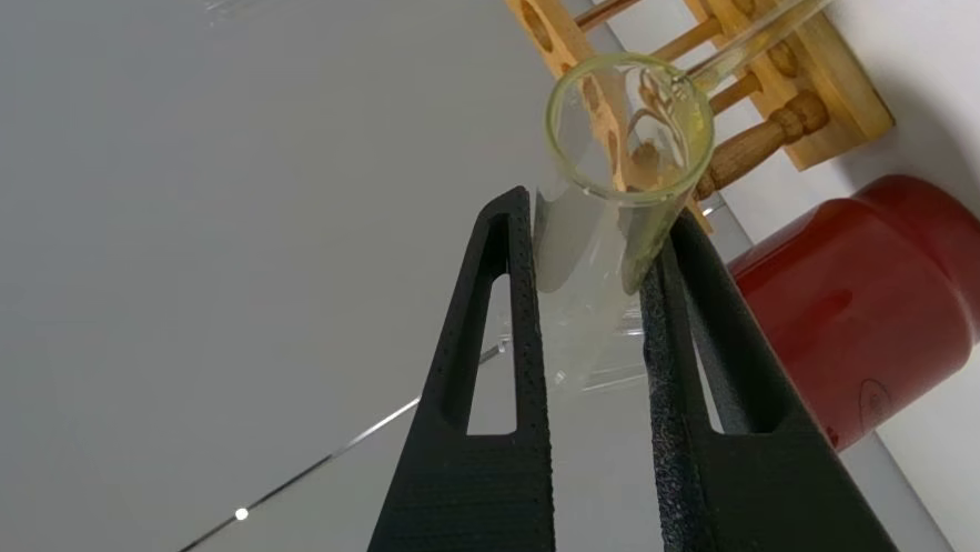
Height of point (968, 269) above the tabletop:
17 mm
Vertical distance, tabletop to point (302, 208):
237 mm
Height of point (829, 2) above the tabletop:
0 mm
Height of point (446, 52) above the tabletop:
101 mm
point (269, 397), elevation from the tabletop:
321 mm
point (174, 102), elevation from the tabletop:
270 mm
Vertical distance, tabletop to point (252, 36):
204 mm
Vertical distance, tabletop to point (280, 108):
214 mm
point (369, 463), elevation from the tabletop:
290 mm
